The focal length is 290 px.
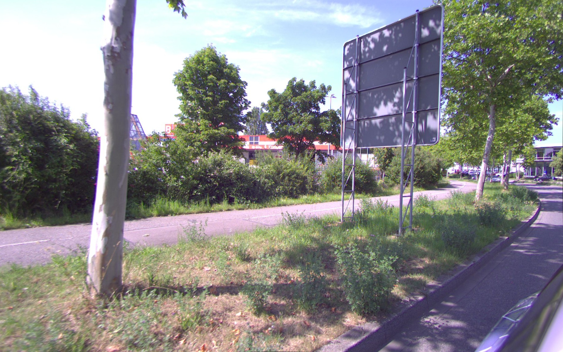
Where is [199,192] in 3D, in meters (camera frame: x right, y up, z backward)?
(-3.03, -0.73, -11.31)

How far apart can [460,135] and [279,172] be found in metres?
18.1

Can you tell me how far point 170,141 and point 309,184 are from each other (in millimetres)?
7388

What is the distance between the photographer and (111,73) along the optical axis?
2.83 m

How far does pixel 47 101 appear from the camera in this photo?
27.1 ft

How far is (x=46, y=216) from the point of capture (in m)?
7.90

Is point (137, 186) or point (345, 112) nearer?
point (345, 112)

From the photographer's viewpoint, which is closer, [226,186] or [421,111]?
[421,111]

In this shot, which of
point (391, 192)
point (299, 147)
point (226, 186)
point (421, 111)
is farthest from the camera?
point (299, 147)

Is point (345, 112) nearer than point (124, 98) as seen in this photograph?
No

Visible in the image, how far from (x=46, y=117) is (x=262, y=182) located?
319 inches

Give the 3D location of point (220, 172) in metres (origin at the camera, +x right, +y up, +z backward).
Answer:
(-2.32, -0.02, -11.91)

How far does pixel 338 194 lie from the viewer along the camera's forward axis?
54.3 feet

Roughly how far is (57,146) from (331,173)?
13.9m

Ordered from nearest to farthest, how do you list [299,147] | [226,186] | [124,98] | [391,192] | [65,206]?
[124,98] → [65,206] → [226,186] → [391,192] → [299,147]

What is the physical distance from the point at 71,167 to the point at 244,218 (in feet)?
16.7

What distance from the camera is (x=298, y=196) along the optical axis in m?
14.8

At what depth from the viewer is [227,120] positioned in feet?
67.8

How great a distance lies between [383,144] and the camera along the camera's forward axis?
7856 mm

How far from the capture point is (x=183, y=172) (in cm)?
1167

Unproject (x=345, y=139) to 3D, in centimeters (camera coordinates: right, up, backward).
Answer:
(191, 88, -814)

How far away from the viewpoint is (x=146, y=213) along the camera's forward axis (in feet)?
29.5

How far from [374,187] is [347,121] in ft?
41.7
